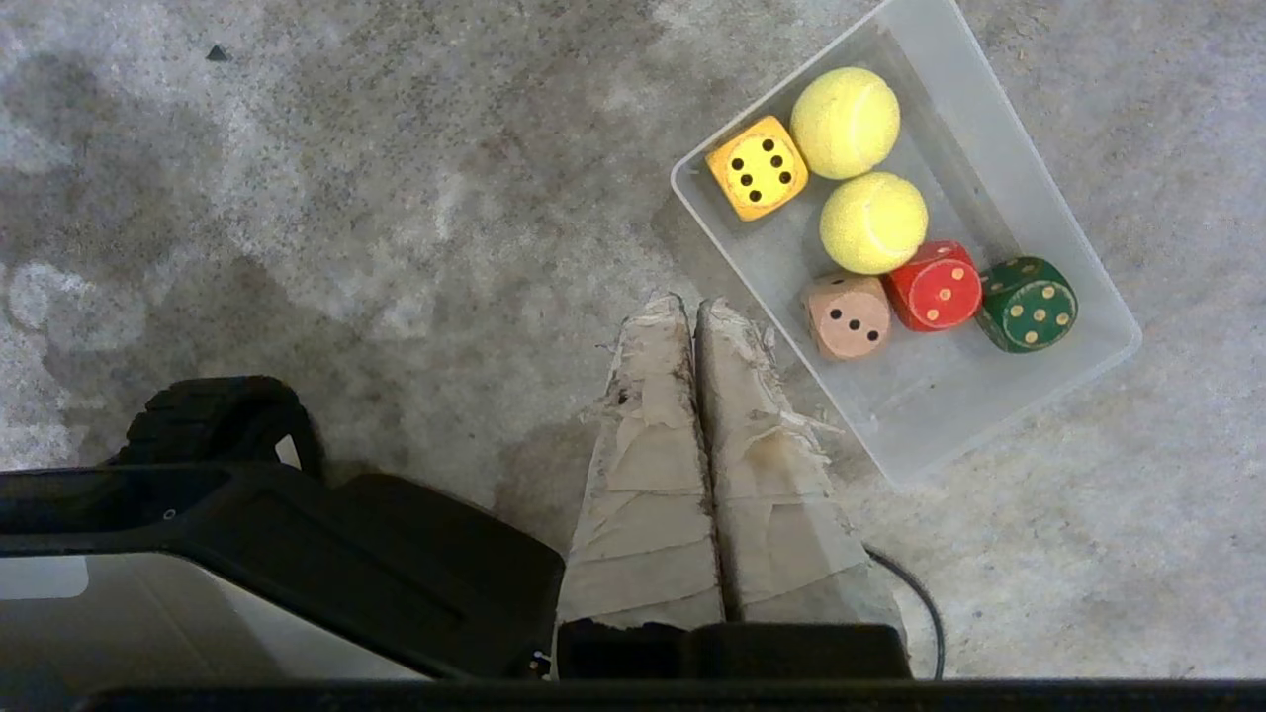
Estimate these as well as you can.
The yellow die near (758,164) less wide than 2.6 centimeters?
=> no
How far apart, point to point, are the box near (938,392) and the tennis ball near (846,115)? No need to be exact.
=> around 23 centimeters
